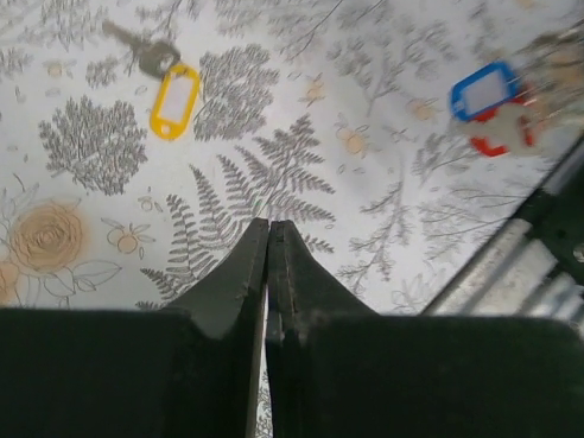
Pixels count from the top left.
Grasp planning: width of the yellow tag at (178, 90)?
Answer: 22 mm
At what distance from the camera does the yellow tag at (178, 90) appear?
Answer: 289 mm
The yellow tag at (178, 90): how long?
Answer: 48 mm
